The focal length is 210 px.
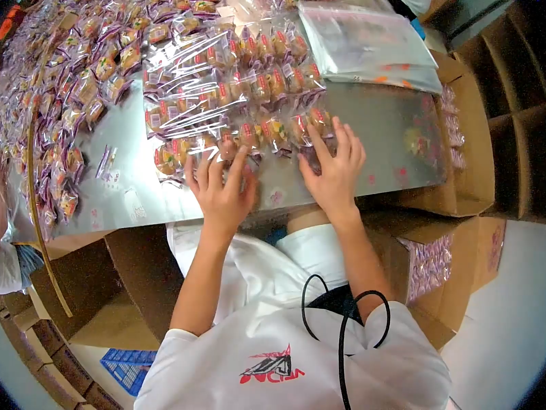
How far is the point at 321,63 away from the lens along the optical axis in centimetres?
36.5

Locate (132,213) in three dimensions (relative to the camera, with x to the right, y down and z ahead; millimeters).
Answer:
(-305, 19, 382)

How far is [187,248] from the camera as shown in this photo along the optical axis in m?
0.466

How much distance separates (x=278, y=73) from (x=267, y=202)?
0.808 ft

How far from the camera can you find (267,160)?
39.4 centimetres

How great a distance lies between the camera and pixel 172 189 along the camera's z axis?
39.1 cm

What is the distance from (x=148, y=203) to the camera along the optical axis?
38.7 centimetres

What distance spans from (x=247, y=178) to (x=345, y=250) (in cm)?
22.2

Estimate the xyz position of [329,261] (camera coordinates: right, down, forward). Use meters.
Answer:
(0.134, 0.133, 0.473)

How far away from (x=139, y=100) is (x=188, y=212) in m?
0.287

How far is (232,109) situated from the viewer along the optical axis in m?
0.318

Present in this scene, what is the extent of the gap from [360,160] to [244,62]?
0.898ft

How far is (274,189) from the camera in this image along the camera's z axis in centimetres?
40.4

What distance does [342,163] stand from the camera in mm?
318

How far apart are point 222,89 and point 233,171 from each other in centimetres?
15.4

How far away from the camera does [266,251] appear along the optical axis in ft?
1.567

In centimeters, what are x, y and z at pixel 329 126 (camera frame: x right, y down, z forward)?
(10.0, -13.7, 34.0)
